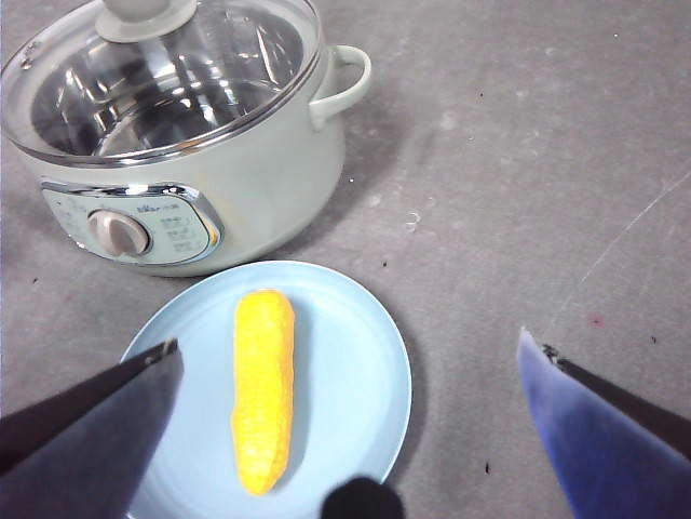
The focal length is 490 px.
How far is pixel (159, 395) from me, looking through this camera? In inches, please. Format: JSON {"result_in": 4.5}
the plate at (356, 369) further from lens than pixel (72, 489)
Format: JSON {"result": true}
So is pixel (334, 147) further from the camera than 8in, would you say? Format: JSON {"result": true}
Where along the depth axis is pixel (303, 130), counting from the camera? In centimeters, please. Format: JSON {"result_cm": 33.9}
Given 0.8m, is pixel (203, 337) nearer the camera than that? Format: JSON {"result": true}
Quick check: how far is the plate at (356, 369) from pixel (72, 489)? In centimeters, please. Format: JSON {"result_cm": 25.9}
